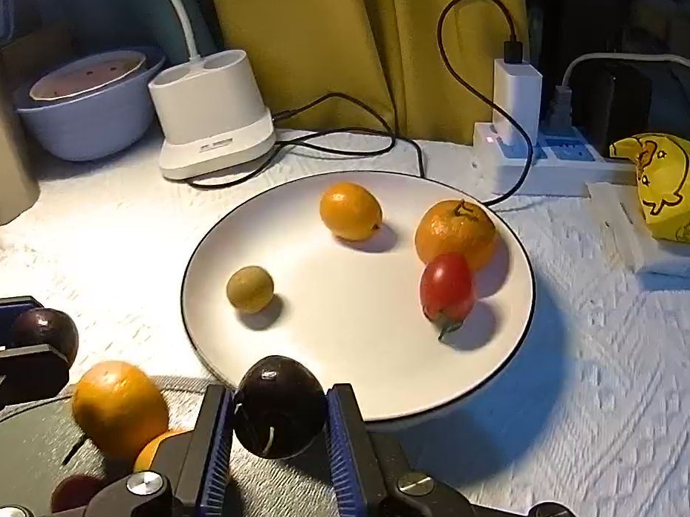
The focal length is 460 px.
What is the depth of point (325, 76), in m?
0.373
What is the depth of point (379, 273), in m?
0.250
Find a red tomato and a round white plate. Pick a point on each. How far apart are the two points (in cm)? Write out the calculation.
Red tomato: pixel (446, 282), depth ~ 20.0 cm
Round white plate: pixel (343, 312), depth ~ 23.4 cm
Offset across the image ~ 4.6 cm
Depth offset = 23.4 - 20.0 = 3.4 cm
Total distance = sqrt(offset across the image**2 + depth offset**2) = sqrt(4.6**2 + 3.4**2) = 5.7 cm
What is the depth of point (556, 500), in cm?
14.5
